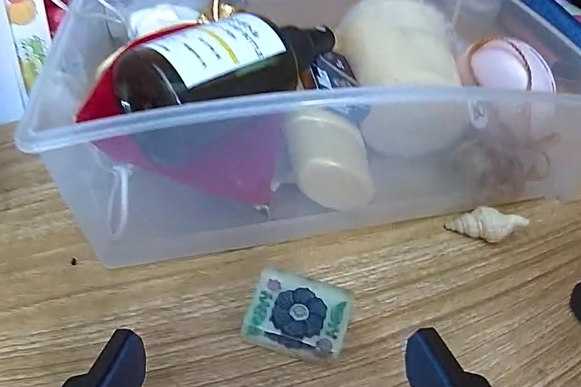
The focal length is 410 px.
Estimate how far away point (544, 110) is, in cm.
12.7
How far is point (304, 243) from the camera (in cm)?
16.8
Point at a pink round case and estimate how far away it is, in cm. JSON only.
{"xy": [512, 72], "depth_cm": 16.4}
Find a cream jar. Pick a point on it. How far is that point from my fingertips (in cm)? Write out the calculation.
Where the fingertips would meet: at (275, 335), depth ≈ 13.1 cm
Cream jar: at (330, 161), depth ≈ 12.9 cm
Forward = object depth − fingertip depth = 12.9 − 13.1 = -0.2 cm
Right of the fingertips ≈ 1.8 cm
Down from the fingertips ≈ -5.6 cm
Distance = √(forward² + right² + down²) = √((-0.2)² + 1.8² + (-5.6)²) = 5.9 cm
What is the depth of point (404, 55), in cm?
16.2
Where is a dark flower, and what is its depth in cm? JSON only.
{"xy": [298, 315], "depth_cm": 13.5}
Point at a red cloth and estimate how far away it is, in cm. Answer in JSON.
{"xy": [211, 161], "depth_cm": 11.7}
